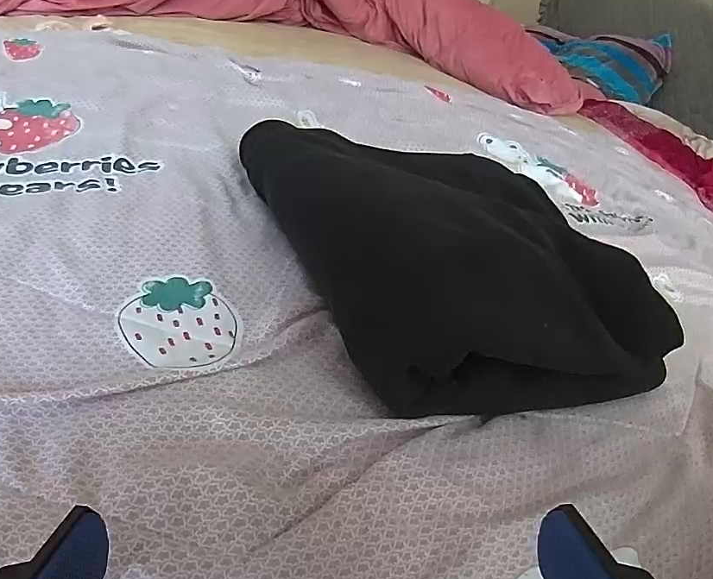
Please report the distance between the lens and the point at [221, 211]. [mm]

about 331 millimetres

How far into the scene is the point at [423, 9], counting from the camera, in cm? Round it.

about 115 centimetres

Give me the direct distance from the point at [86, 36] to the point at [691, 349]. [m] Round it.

about 0.76 metres

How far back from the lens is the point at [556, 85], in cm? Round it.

about 115 centimetres

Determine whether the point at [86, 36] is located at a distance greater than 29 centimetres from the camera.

yep

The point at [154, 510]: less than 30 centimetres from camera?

yep

